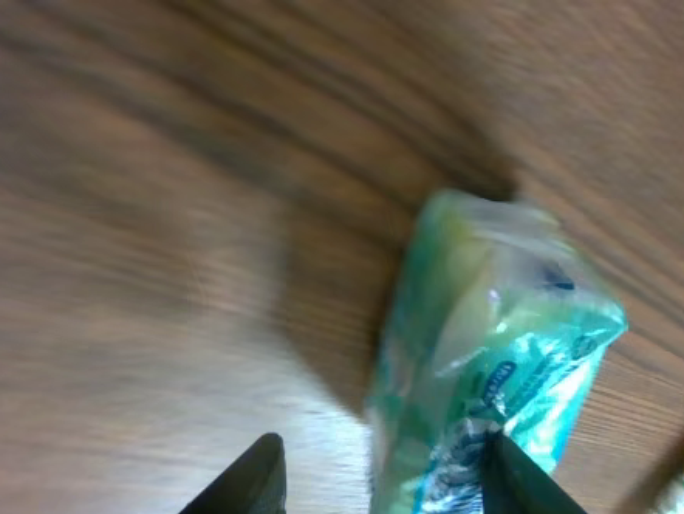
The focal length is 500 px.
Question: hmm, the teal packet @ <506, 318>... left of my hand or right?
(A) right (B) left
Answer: (A) right

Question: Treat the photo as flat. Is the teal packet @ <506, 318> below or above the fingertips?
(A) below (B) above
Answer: (B) above

